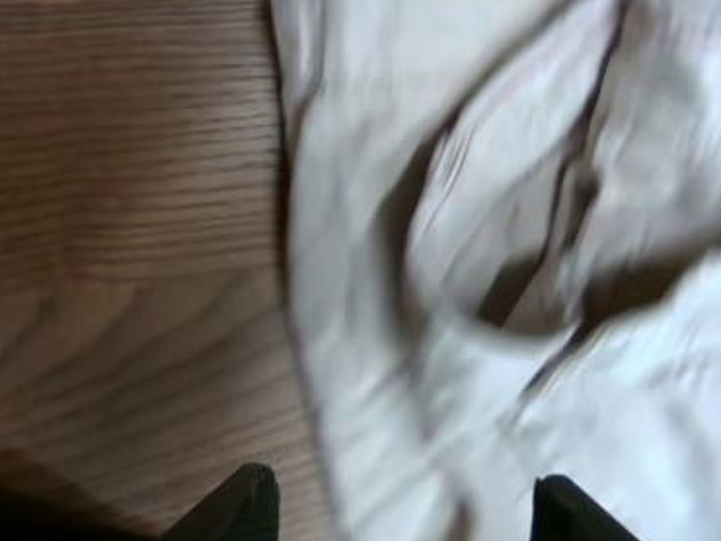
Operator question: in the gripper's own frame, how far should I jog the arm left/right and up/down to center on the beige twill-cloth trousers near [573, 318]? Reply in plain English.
Aligning the claw with the beige twill-cloth trousers near [573, 318] in gripper coordinates takes 6.6cm to the right and 5.5cm down.

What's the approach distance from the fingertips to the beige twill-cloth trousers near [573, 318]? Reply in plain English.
To be level with the beige twill-cloth trousers near [573, 318], the gripper must still advance 14.9cm.

